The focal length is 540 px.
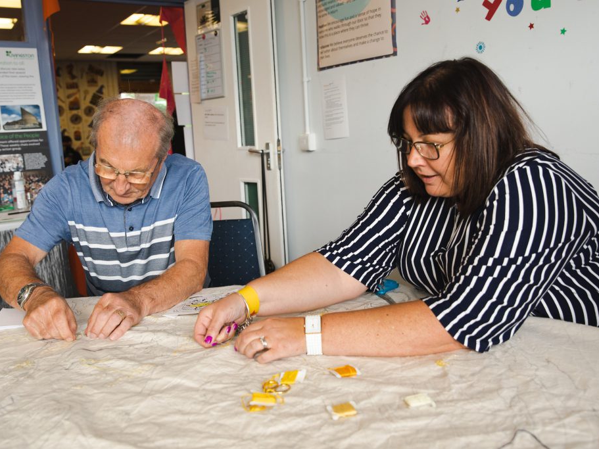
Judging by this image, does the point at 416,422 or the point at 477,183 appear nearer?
the point at 416,422

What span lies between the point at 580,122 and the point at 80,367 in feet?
6.96

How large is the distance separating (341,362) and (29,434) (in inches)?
22.4

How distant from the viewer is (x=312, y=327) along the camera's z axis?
1.15m

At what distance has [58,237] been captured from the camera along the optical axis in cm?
185

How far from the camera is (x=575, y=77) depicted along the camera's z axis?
2268mm

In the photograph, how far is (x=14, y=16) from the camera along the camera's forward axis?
3.77m

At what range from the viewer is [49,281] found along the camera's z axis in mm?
2962

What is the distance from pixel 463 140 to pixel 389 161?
6.37ft

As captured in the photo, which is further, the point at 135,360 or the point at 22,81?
the point at 22,81

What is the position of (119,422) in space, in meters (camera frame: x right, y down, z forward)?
(-0.30, 0.33, 0.89)

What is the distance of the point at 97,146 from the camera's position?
5.58 feet

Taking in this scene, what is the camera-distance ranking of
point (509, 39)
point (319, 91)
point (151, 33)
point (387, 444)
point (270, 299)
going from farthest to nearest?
point (151, 33) → point (319, 91) → point (509, 39) → point (270, 299) → point (387, 444)

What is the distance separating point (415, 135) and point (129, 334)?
2.72 feet

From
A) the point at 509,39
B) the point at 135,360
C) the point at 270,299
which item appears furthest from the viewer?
the point at 509,39

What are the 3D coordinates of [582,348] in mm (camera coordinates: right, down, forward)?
(565, 248, 1091)

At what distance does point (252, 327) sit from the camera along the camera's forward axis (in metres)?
1.17

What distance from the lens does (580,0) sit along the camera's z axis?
2.20 metres

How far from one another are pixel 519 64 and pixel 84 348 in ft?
7.07

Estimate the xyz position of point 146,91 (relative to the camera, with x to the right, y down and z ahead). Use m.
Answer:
(-3.41, -2.99, 12.09)

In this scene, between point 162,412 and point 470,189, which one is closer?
point 162,412

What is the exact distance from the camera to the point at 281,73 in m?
3.80

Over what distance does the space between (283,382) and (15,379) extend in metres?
0.55
